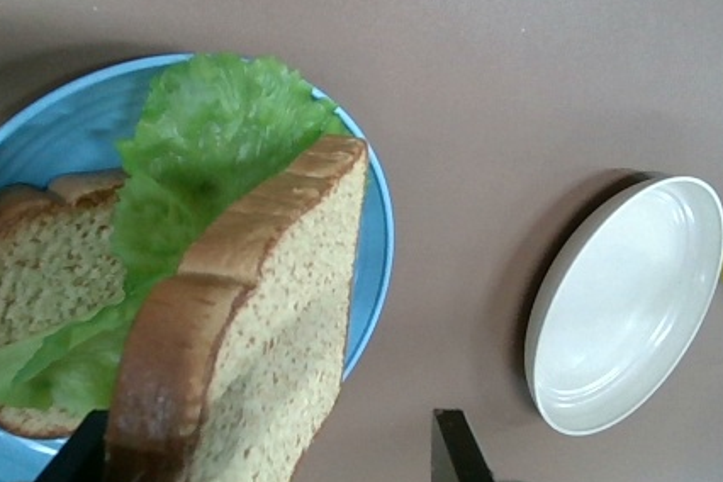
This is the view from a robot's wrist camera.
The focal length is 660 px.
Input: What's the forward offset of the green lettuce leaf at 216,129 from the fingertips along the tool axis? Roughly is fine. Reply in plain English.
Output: In the gripper's forward direction, the gap from the tips to the green lettuce leaf at 216,129 measures 8 cm.
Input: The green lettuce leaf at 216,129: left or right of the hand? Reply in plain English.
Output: The green lettuce leaf at 216,129 is positioned to the gripper's left.
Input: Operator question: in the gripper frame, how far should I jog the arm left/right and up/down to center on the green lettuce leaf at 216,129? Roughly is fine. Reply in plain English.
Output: The alignment correction needed for the green lettuce leaf at 216,129 in the gripper's own frame is 3 cm to the left and 8 cm up.
